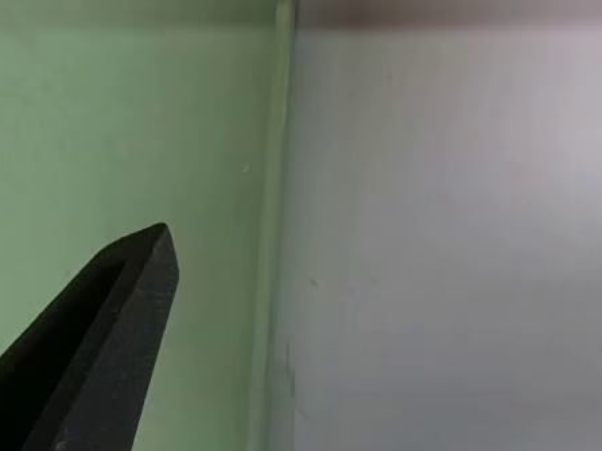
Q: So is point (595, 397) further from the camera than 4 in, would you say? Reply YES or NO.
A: YES
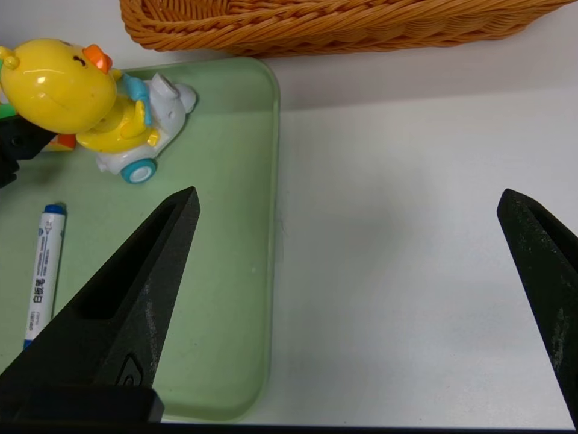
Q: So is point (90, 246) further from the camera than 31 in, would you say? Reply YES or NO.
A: NO
